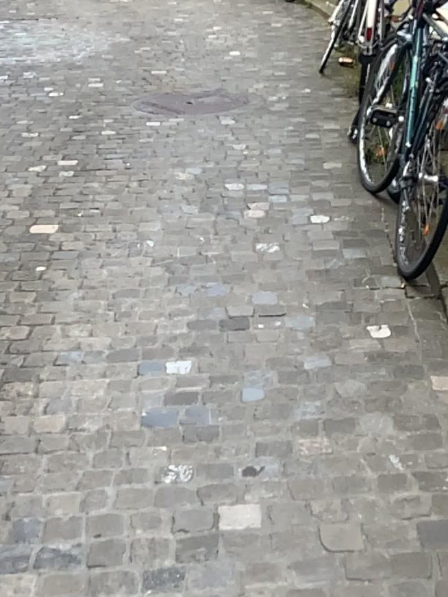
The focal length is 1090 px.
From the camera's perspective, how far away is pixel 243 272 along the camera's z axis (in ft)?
12.7

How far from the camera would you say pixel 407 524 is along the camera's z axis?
7.91 feet

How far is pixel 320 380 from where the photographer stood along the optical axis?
308cm

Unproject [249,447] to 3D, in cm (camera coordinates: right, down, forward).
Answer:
(6, 38, 276)

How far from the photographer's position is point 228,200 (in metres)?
4.68

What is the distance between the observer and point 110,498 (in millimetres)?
2568

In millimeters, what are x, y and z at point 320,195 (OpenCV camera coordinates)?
(421, -447, 4713)

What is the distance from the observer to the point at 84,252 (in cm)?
412

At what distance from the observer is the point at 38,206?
184 inches

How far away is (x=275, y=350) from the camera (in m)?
3.28

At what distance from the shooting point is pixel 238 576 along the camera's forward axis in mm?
2272
